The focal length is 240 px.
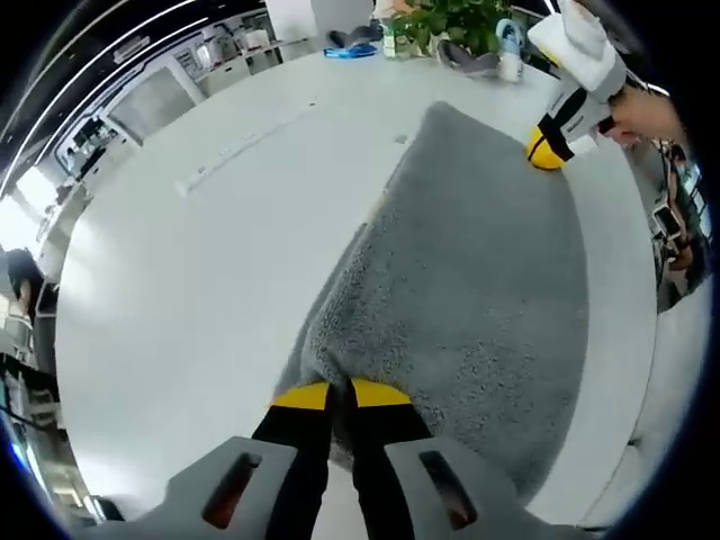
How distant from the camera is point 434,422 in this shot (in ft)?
0.314

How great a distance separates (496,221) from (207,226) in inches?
9.96

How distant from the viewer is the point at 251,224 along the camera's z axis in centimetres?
19.4

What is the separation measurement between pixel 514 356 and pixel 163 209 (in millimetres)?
391

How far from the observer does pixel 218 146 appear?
0.955ft

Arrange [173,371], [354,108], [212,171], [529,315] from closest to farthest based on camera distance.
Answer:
[529,315]
[173,371]
[212,171]
[354,108]

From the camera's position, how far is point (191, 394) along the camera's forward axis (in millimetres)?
128

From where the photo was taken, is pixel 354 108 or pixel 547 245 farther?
pixel 354 108

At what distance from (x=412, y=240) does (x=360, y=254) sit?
33 mm

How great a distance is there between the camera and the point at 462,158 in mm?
171

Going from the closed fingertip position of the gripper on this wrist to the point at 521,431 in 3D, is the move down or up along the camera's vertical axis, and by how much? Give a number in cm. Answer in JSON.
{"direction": "down", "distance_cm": 3.6}

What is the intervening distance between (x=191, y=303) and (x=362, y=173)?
7.42 inches

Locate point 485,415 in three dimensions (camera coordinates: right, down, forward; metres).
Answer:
(0.069, 0.073, 0.091)

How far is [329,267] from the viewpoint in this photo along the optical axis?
16.4 cm

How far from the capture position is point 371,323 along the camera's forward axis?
0.121 m

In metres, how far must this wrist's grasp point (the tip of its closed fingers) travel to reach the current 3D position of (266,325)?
0.061

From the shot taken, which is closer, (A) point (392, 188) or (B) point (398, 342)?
(B) point (398, 342)

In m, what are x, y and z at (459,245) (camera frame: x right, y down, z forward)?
(0.068, -0.017, 0.138)

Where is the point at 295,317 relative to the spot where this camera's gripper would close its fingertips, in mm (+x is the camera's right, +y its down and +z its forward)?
(-33, -22, 25)

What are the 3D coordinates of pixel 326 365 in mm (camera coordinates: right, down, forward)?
(-12, 44, 110)

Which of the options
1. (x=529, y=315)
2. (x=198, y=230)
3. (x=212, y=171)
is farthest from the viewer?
(x=212, y=171)

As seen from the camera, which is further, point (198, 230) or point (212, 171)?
point (212, 171)

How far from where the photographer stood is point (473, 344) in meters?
0.111

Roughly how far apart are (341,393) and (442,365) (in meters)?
0.053

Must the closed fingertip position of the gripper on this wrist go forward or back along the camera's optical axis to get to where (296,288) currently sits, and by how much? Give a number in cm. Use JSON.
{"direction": "forward", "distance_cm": 3.4}

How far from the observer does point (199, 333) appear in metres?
0.150

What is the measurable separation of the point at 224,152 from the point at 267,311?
0.266 metres
